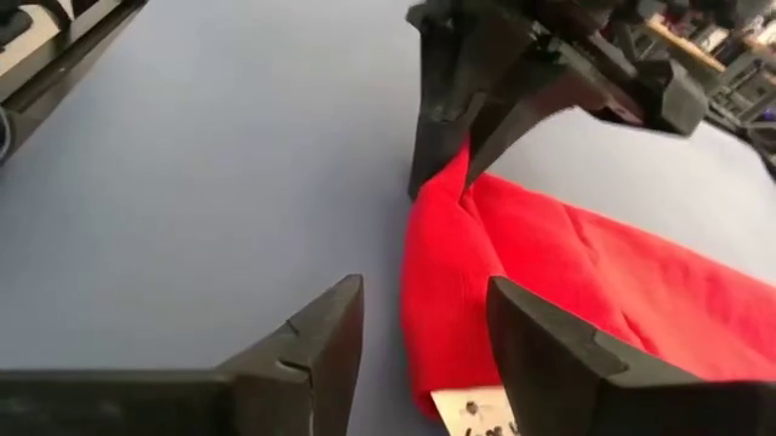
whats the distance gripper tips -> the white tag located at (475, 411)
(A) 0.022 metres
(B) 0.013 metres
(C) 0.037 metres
(C) 0.037 metres
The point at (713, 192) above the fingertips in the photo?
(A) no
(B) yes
(B) yes
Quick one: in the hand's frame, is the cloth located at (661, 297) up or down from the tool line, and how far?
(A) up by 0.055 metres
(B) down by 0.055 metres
(B) down by 0.055 metres
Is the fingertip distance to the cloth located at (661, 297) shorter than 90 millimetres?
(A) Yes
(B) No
(B) No
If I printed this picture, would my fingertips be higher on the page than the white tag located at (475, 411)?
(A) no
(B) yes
(B) yes
